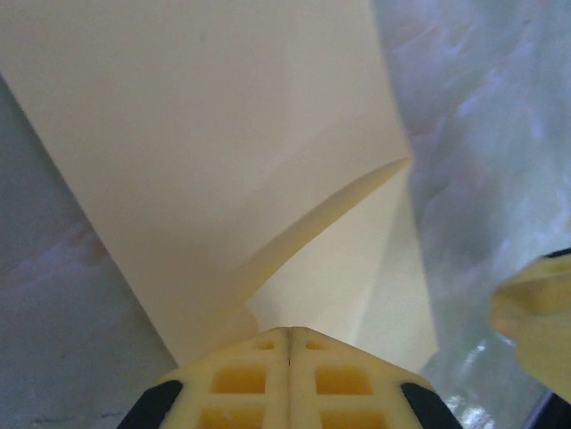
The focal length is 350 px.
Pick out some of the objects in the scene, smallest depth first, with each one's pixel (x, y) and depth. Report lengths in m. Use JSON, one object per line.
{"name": "yellow paper sheet", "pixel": [223, 155], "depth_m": 0.088}
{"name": "yellow plastic object", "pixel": [533, 308], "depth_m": 0.124}

